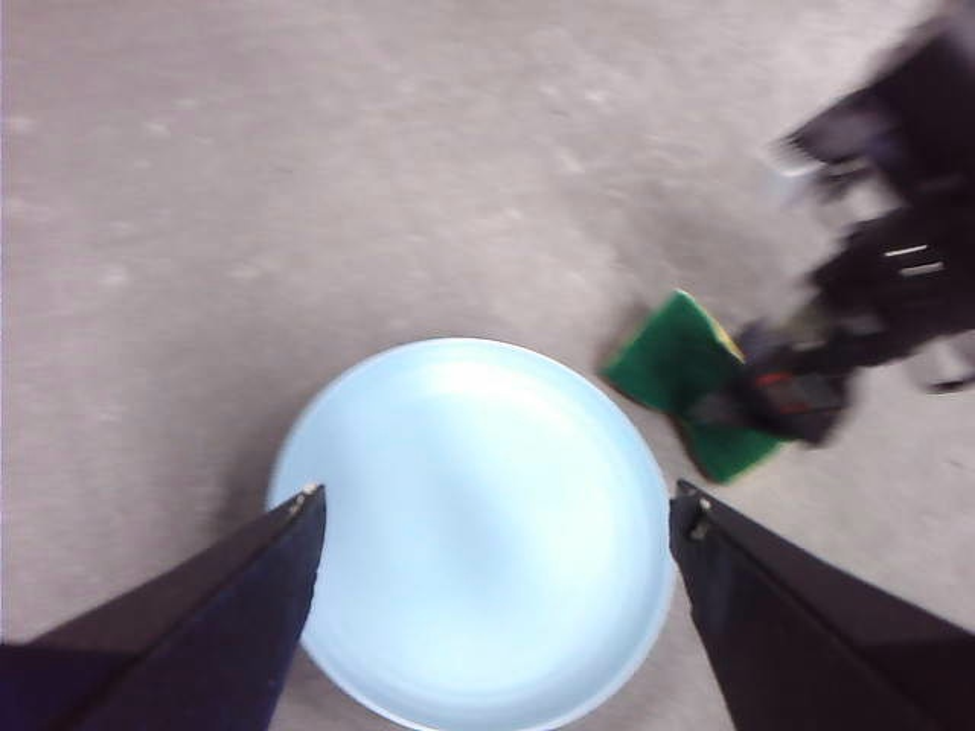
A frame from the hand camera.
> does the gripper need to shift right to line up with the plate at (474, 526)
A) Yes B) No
B
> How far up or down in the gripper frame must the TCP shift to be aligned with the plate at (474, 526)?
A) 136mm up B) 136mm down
B
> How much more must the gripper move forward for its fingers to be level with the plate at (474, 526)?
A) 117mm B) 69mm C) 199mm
C
